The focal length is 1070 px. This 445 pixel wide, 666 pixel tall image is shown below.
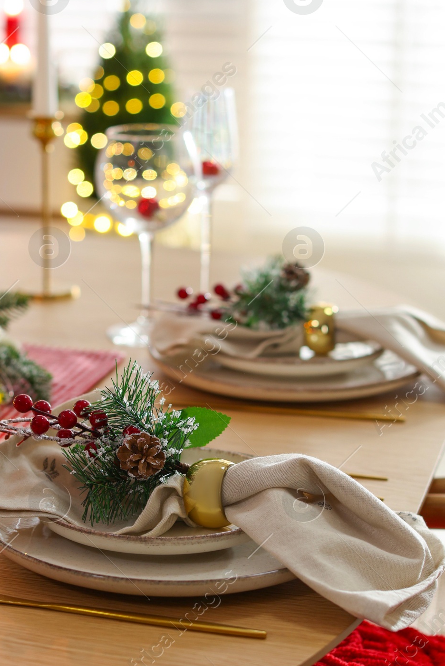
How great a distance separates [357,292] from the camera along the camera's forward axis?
1.64 m

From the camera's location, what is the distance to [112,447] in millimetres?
821

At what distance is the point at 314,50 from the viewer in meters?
3.55

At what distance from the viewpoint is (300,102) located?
11.8ft

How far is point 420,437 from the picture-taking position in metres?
1.11

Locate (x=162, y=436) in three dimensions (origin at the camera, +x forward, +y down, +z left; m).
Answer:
(0.83, 0.08, 0.05)

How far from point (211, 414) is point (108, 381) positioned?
373mm

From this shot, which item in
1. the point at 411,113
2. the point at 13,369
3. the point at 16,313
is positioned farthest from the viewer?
the point at 411,113

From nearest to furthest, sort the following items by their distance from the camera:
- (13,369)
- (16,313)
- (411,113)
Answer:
(13,369), (16,313), (411,113)

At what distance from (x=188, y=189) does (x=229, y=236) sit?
8.01 ft

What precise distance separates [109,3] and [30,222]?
82 centimetres

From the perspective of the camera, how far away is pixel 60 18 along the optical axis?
12.8 feet

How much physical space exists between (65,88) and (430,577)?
3.26m

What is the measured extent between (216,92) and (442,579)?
89cm

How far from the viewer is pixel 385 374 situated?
124 centimetres

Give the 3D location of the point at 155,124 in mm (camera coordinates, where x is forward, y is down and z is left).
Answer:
(3468, -670, 217)

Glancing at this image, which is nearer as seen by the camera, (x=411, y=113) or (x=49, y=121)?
(x=49, y=121)

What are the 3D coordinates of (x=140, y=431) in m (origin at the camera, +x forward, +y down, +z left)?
(0.81, 0.07, 0.06)

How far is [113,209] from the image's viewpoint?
4.51ft

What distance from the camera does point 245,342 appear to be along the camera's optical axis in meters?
1.27

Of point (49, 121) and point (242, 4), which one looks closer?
point (49, 121)

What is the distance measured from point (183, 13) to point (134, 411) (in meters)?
3.12

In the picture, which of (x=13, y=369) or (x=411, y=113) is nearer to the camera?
(x=13, y=369)
